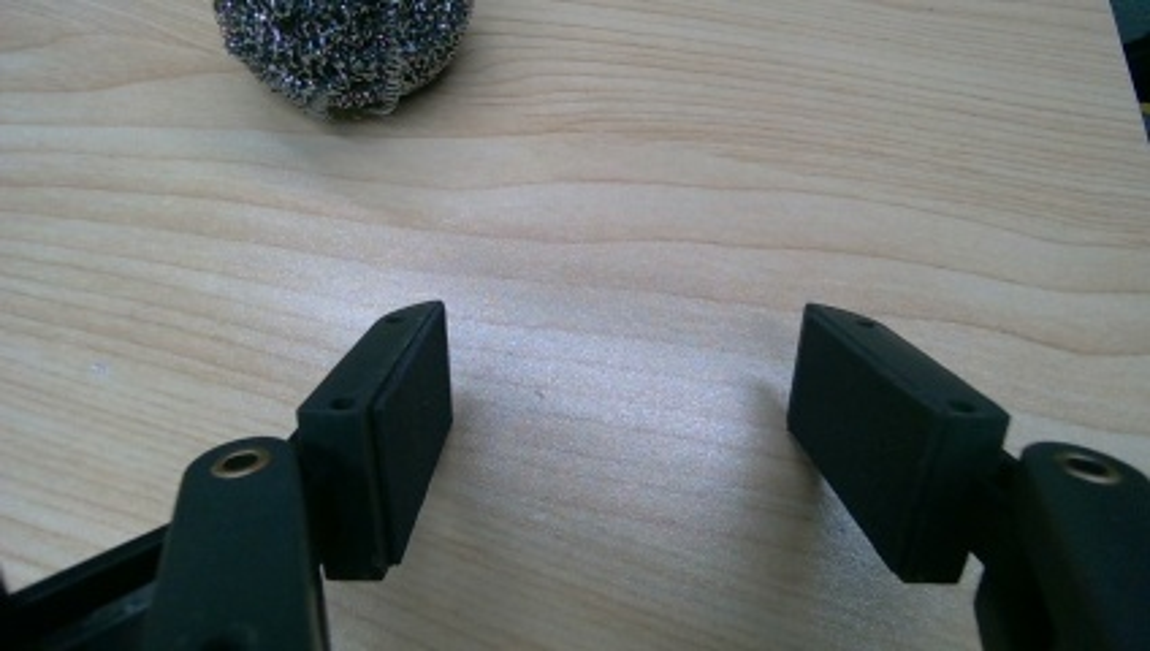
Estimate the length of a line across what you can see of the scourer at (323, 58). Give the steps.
Physical size ≈ 4.5 cm
Edge pixels: (240, 58), (454, 58)
Size in the image = 454 - 240 = 214 px
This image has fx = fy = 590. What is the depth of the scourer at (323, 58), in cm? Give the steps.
Depth = focal length * physical size / size in the image = 590 * 4.5 / 214 = 12.4 cm
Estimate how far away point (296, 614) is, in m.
0.046
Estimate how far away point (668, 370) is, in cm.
11.4
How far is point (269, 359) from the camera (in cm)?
11.4
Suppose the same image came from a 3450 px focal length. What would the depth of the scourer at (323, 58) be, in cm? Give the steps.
Depth = focal length * physical size / size in the image = 3450 * 4.5 / 214 = 72.5 cm
